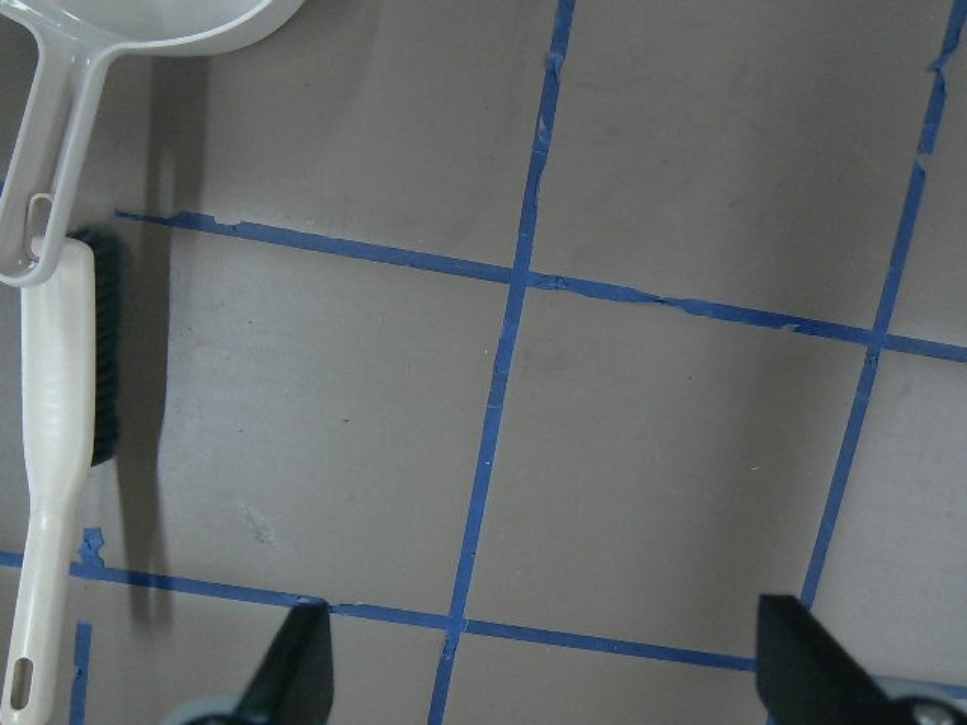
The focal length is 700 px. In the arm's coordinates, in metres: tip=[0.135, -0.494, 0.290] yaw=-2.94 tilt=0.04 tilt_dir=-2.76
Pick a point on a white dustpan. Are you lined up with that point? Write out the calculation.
White dustpan: at (82, 33)
Spot straight below the gripper: (489, 403)
Error right in the picture ≈ -0.214 m
Error up in the picture ≈ 0.215 m
Picture right, in the arm's axes = (cos(yaw), sin(yaw)) = (cos(-2.94), sin(-2.94)) = (-0.980, -0.200)
Picture up, in the arm's axes = (-sin(yaw), cos(yaw)) = (0.200, -0.980)
Move = error right × picture right + error up × picture up = -0.214 × (-0.980, -0.200) + 0.215 × (0.200, -0.980) = (0.253, -0.168) m
Goal = tip + move = (0.135, -0.494) + (0.253, -0.168) = (0.388, -0.662) m
Distance to move = √(0.253² + (-0.168)²) = 0.304 m
Lined up (within 0.02 m)? 0.304 ≥ 0.02, so no
